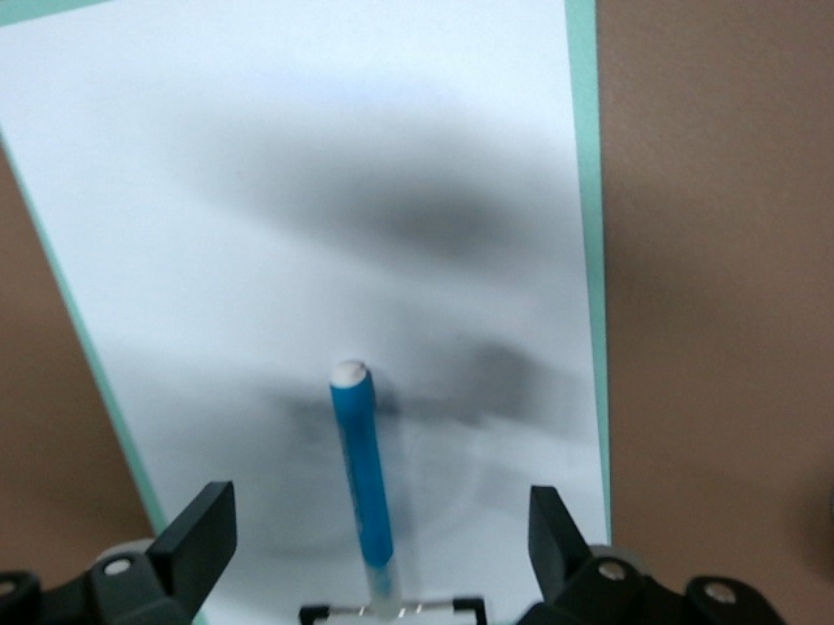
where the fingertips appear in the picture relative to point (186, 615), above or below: above
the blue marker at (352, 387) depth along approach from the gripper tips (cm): 4.3
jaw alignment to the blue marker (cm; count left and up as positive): (1.6, 2.6)
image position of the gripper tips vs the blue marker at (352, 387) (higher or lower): lower
